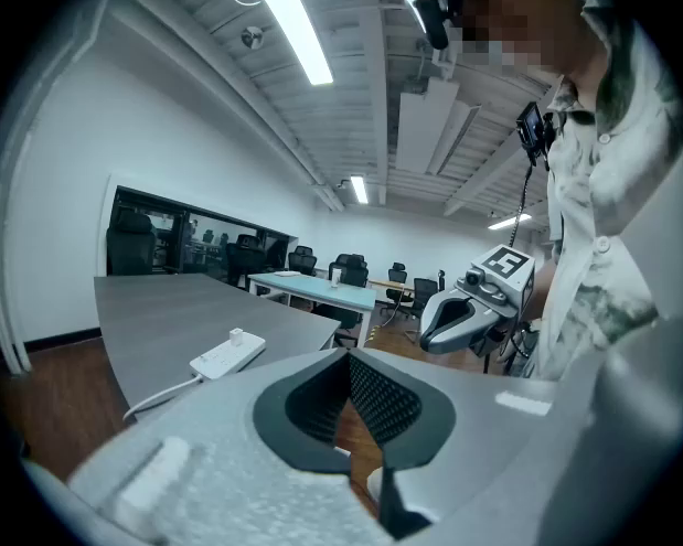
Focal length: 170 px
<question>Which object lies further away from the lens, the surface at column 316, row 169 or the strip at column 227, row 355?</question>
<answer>The surface at column 316, row 169.</answer>
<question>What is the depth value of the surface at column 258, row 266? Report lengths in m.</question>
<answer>The depth is 1.94 m.</answer>
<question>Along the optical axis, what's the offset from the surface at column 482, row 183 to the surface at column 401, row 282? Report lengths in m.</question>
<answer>By about 1.78 m.</answer>
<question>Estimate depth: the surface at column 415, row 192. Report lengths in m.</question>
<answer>Depth: 3.43 m.</answer>
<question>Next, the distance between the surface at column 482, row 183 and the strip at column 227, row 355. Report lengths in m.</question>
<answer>Straight line: 3.30 m.</answer>
